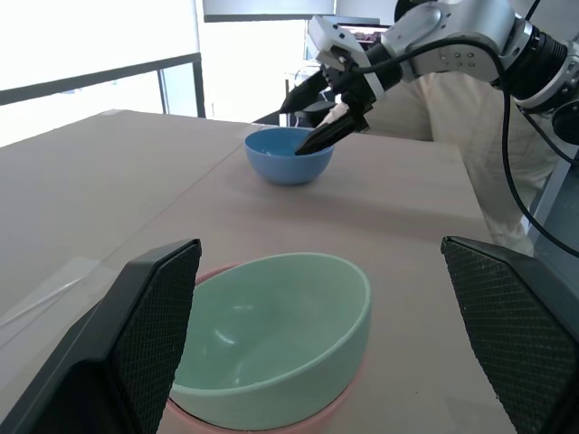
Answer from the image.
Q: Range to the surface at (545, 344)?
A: Its depth is about 62 millimetres.
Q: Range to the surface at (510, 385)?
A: Its depth is about 72 millimetres.
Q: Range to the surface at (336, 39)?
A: Its depth is about 326 millimetres.
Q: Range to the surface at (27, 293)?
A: Its depth is about 341 millimetres.
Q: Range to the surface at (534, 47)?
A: Its depth is about 335 millimetres.
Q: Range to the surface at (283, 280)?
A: Its depth is about 273 millimetres.
